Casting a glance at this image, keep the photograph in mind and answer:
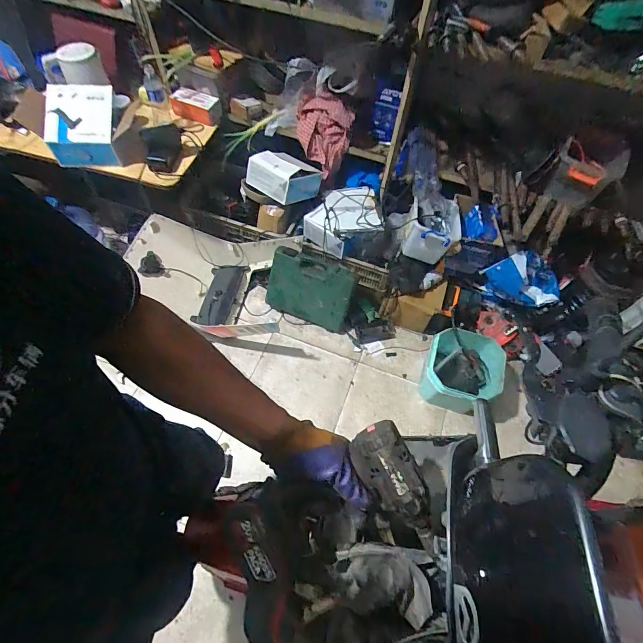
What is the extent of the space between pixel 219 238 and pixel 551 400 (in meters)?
1.49

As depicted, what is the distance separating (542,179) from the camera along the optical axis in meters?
1.30

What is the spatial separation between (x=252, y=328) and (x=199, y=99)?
3.005ft

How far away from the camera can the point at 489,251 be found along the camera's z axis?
137.9cm

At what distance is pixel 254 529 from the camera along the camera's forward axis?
1.389 ft

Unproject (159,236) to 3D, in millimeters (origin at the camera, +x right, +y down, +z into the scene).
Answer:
(-696, -363, 1549)

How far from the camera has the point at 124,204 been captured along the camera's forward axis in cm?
155.7

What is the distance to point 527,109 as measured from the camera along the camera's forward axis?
1.25 meters

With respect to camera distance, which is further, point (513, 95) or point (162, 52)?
point (162, 52)

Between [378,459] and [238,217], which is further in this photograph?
[238,217]

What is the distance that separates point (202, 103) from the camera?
1.42 metres

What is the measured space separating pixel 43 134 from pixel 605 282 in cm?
214.9

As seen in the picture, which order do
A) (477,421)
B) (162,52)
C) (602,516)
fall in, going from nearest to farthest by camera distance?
(477,421) → (602,516) → (162,52)

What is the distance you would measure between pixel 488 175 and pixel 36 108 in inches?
65.68

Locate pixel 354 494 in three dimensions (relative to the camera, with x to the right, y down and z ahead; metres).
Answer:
(0.039, 0.203, 0.422)

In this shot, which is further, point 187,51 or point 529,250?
point 529,250

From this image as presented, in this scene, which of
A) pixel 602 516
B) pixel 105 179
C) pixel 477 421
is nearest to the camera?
pixel 477 421

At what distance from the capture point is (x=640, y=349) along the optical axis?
1.53m

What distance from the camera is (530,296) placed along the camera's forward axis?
1.50 metres

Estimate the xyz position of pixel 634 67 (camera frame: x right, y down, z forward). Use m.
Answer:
(0.869, -0.706, 1.001)

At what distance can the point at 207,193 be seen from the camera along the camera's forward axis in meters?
1.55

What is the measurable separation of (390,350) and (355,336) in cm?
16.9

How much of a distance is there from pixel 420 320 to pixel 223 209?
0.98 metres
